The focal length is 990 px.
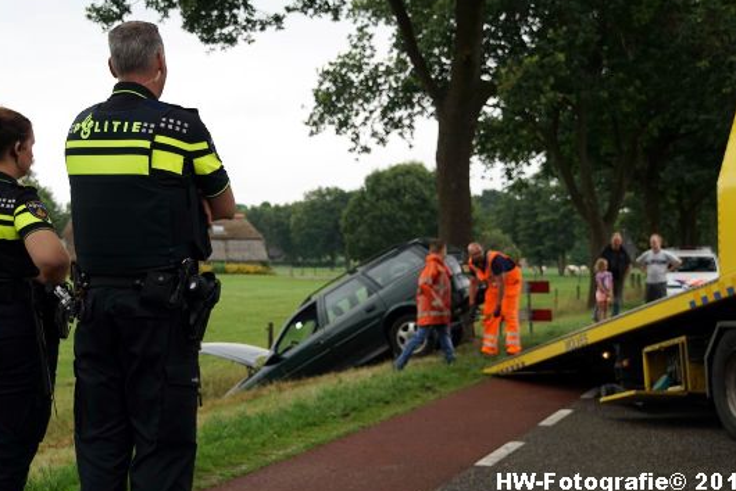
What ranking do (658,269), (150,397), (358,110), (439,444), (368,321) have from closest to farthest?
(150,397) < (439,444) < (368,321) < (658,269) < (358,110)

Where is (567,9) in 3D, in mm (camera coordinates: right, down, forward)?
(5020, -5965, 25023)

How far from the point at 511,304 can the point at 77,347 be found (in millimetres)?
11084

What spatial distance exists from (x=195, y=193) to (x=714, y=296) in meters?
5.06

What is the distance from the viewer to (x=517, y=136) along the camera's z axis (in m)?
28.5

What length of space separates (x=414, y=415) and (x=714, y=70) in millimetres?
20283

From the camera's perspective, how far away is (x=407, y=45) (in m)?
16.6

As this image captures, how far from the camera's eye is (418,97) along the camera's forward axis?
81.2 ft

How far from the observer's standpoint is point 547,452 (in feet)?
23.6

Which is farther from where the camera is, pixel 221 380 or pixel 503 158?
pixel 503 158

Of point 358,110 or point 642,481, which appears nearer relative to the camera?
point 642,481

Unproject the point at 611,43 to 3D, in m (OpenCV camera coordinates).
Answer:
(6.53, -5.41, 26.63)

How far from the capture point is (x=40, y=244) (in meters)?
4.00

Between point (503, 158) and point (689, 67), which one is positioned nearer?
point (689, 67)

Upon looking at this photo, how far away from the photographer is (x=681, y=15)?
86.2 feet

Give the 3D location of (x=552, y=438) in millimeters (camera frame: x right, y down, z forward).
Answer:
(1436, 1512, 7797)

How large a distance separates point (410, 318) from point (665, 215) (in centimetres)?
4469

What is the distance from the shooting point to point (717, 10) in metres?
26.2

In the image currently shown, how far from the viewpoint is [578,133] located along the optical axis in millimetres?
28229

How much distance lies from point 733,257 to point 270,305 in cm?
3718

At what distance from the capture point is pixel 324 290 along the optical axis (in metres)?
14.9

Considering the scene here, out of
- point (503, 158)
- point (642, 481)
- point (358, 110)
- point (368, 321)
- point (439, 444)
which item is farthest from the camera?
point (503, 158)

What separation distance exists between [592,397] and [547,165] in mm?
25951
